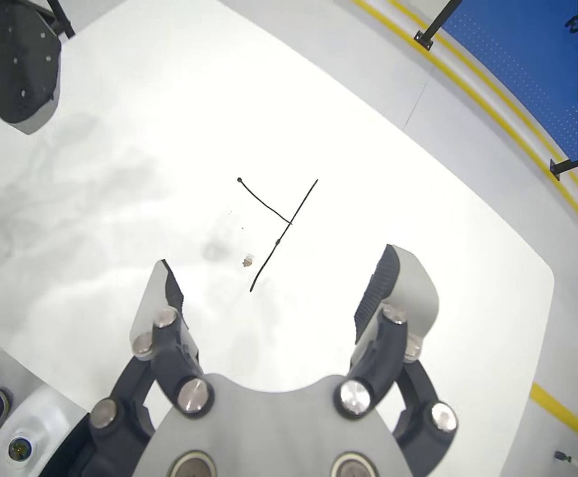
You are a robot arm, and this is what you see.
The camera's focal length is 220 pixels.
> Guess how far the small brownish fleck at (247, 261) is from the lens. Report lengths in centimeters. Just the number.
29.0
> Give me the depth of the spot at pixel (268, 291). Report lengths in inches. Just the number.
11.3
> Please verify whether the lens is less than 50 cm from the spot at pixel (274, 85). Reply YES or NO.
YES
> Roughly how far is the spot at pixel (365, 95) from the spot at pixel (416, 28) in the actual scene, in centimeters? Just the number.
88.4
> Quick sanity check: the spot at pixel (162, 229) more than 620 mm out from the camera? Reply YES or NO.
NO
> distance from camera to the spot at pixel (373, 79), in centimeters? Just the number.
119.5
